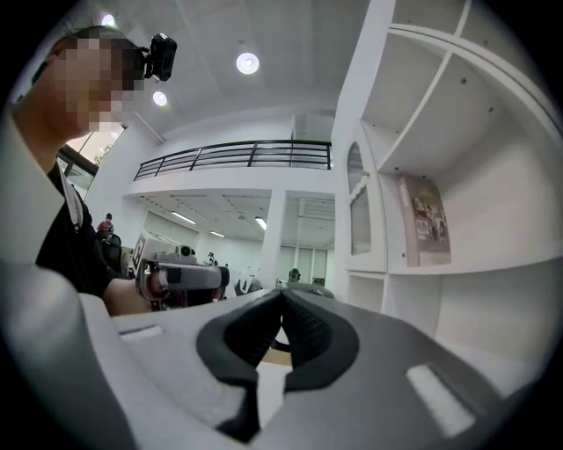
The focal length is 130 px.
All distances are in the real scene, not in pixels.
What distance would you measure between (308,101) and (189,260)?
4.137 meters

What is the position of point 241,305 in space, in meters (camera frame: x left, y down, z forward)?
(0.026, 0.053, 0.075)

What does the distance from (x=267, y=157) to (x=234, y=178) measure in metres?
0.868

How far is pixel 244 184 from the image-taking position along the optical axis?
7.307ft

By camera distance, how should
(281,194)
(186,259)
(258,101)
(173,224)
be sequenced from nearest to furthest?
(186,259) → (281,194) → (258,101) → (173,224)

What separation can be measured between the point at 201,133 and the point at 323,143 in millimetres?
3938

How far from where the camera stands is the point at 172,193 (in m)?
2.795

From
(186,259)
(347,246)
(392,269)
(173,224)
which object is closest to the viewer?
(186,259)

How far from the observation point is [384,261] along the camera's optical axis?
300mm

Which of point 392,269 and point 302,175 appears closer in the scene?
point 392,269

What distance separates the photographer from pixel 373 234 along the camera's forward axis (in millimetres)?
371

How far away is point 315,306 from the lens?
0.077m

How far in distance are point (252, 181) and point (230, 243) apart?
15.430 ft

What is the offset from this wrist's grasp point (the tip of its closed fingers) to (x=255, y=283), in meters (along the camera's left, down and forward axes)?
(0.253, 0.521, 1.089)

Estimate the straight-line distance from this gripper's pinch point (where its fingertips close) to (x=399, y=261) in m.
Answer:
0.386

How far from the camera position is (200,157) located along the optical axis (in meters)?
2.930

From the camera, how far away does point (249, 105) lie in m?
2.919

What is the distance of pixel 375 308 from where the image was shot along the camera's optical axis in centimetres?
47.7

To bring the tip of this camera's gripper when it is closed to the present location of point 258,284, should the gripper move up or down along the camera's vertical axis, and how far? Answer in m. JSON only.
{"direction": "down", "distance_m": 0.549}

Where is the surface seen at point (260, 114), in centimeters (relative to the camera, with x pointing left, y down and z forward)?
(62.0, -310.5, 312.9)

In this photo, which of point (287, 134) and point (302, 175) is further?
point (287, 134)

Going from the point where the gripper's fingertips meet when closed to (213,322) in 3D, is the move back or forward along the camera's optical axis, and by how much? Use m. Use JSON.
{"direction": "back", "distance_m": 0.053}

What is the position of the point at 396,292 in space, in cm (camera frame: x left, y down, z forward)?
(-30.4, 18.4, 26.7)

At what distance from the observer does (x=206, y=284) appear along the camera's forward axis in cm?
12.6

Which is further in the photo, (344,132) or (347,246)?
(344,132)

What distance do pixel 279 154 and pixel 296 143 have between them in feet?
1.554

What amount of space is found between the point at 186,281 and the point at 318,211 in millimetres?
3033
